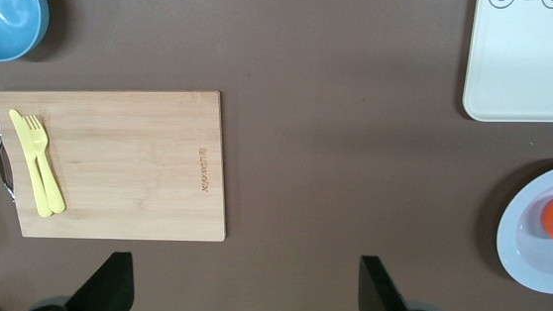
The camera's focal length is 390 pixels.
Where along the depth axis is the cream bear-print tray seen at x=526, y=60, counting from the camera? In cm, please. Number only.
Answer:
52.9
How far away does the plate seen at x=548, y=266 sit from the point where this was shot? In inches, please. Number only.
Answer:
23.7
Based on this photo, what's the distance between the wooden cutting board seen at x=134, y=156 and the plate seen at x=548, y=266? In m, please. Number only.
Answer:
0.667
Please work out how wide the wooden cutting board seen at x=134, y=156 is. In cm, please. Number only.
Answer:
32.6
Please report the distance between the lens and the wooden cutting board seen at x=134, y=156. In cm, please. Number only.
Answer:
57.1
